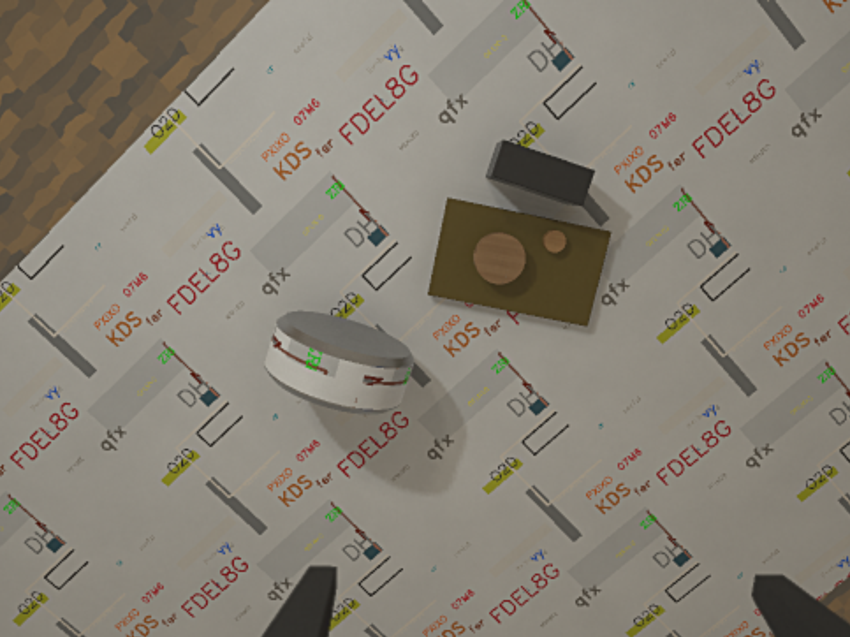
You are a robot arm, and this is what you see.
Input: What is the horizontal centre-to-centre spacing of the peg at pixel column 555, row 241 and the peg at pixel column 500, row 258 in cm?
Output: 3.6 centimeters
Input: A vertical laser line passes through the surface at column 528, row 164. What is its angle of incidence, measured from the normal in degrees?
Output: 0 deg
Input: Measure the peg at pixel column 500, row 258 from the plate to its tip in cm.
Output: 1.3 centimeters
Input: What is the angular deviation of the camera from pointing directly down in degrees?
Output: 11 deg
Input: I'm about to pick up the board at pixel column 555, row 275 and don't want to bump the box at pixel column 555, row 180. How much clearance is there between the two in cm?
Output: 1.1 centimeters
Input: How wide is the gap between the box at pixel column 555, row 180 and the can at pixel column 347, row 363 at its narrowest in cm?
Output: 11.4 centimeters
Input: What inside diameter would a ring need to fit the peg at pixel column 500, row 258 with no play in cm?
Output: 3.1 centimeters
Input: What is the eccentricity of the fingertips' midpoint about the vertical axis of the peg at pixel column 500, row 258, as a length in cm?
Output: 3.3 centimeters
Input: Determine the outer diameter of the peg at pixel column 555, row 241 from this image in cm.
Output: 1.4 centimeters
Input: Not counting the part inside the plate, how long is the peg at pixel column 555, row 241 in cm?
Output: 0.7 centimeters
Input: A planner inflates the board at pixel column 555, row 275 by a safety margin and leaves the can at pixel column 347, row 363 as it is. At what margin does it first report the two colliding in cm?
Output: 3.5 centimeters
